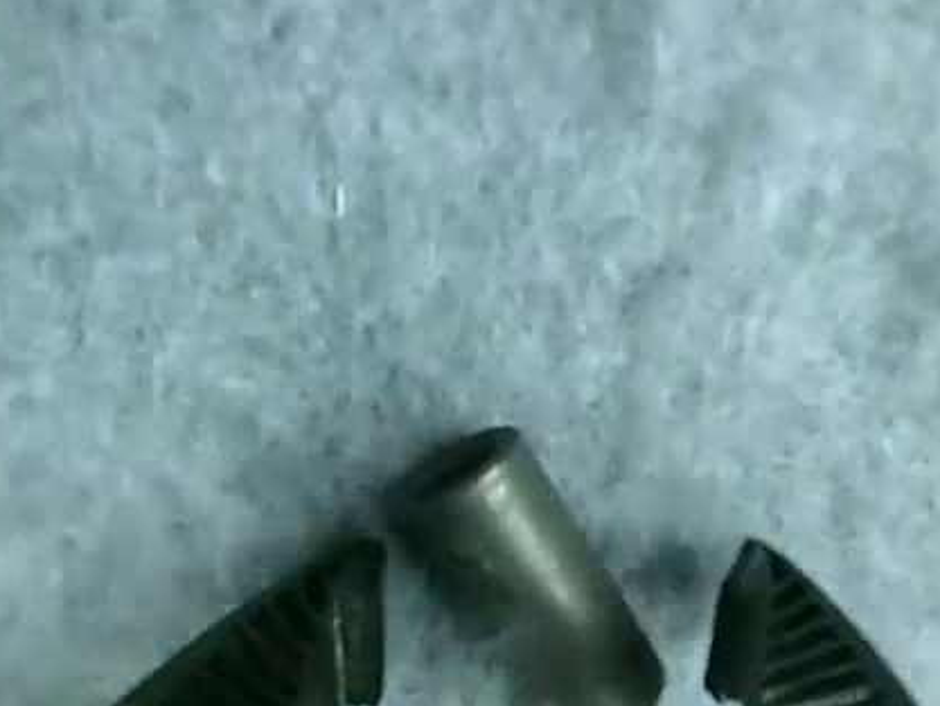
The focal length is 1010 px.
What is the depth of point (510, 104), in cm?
11.7
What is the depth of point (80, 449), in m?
0.12
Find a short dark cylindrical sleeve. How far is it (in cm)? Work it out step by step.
Location: (515, 576)
Edge pixels: (471, 633), (591, 549)
Size in the image = sqrt((591 - 471)^2 + (633 - 549)^2) = 146 px
Actual size ≈ 1.7 cm
Depth = focal length * actual size / size in the image = 1010 * 1.7 / 146 = 11.8 cm
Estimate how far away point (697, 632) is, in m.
0.13
